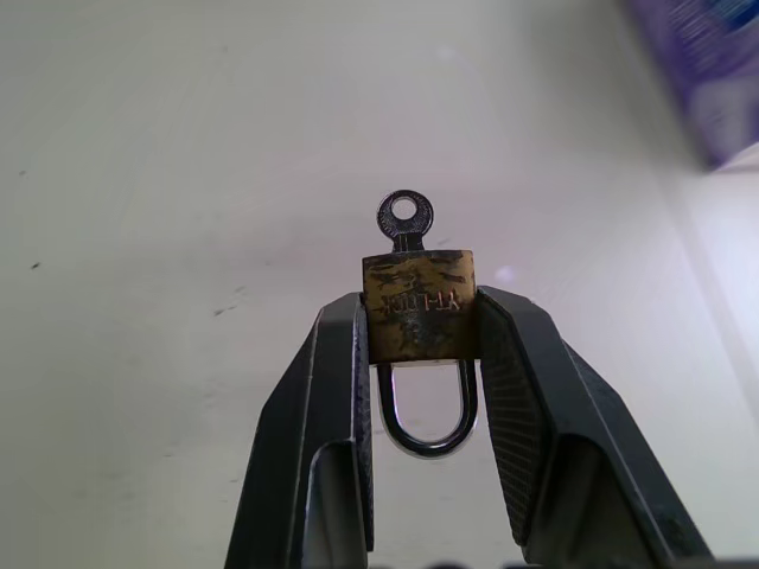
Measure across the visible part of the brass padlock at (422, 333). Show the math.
Real span: about 5.8 cm
Endpoints: (412, 193), (431, 456)
Apparent span = sqrt((431 - 412)^2 + (456 - 193)^2) = 264 px
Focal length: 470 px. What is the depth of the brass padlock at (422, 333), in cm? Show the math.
Depth = focal length * real span / apparent span = 470 * 5.8 / 264 = 10.3 cm
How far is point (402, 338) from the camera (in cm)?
9.5
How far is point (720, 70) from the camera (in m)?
0.160
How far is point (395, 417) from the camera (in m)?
0.096
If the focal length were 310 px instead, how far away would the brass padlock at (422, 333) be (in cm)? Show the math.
Depth = focal length * real span / apparent span = 310 * 5.8 / 264 = 6.8 cm
